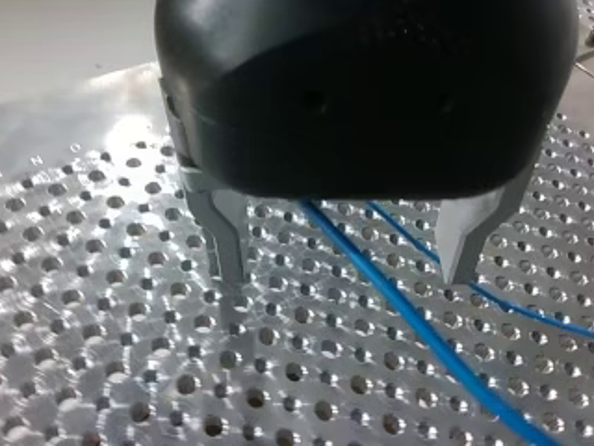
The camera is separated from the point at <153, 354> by 9.2 in.
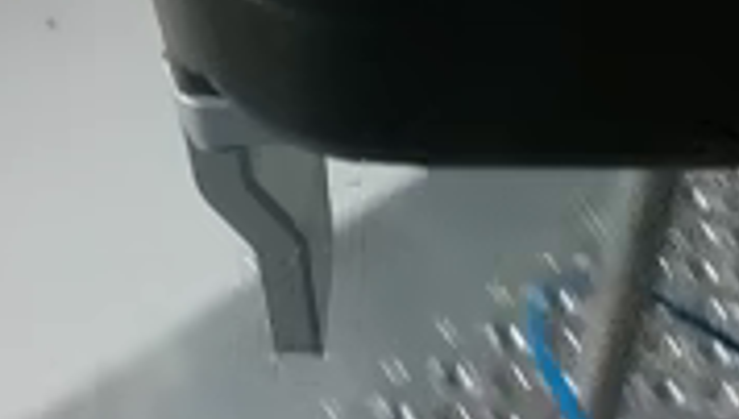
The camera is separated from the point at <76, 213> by 14.9 in.
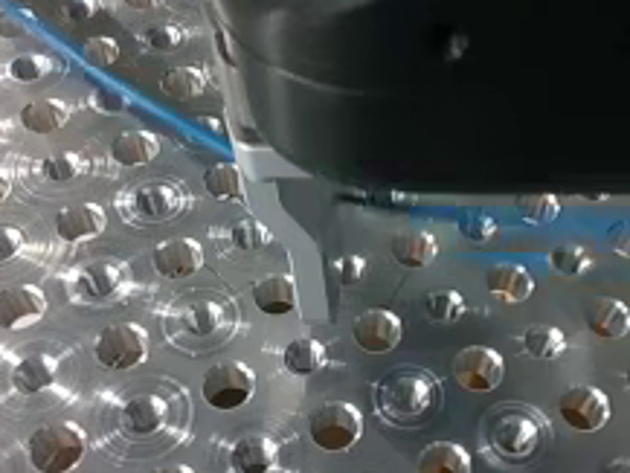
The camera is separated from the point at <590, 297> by 6.6 in.
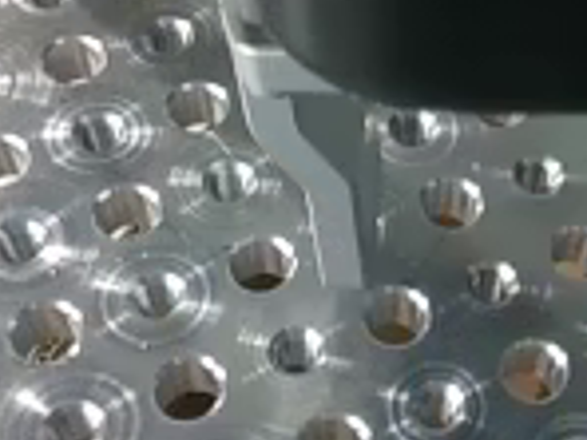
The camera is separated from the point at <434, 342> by 6.4 in.
